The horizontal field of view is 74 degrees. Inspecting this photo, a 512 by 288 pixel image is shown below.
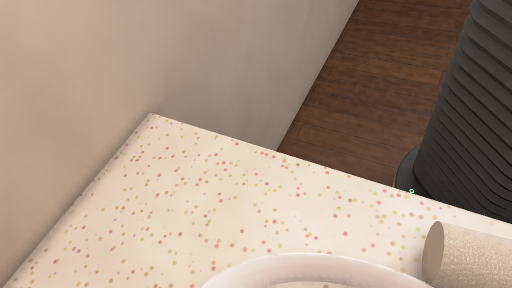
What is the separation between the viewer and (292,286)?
59.2 centimetres

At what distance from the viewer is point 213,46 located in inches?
43.38

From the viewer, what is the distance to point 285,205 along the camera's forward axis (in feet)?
2.256

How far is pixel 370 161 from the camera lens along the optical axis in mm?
1747

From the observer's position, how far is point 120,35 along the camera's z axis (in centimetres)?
77.3

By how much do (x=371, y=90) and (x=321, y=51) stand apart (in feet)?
1.296

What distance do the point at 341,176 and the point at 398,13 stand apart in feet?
7.130

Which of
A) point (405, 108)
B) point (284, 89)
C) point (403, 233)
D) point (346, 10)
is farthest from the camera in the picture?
point (346, 10)

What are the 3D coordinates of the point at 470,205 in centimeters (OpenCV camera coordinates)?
(69.2, 19.8, 109.4)

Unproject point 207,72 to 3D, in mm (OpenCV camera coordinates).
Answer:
(-159, -235, 1112)

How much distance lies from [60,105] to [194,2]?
47.9 centimetres

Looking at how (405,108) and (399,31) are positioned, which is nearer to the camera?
(405,108)

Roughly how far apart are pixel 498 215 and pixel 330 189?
26.47 inches

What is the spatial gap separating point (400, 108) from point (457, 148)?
3.029ft

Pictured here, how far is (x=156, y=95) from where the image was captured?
0.930m

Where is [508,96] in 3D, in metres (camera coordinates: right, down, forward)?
(0.593, -0.112, 0.796)

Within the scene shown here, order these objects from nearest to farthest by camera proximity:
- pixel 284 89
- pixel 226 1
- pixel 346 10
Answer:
pixel 226 1, pixel 284 89, pixel 346 10

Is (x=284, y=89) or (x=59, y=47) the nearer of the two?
(x=59, y=47)

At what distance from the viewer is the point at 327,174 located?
714mm

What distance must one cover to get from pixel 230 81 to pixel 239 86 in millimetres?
77

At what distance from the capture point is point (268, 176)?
73.6 cm

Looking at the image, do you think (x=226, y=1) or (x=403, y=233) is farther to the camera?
(x=226, y=1)

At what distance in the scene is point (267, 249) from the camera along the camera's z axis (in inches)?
25.17
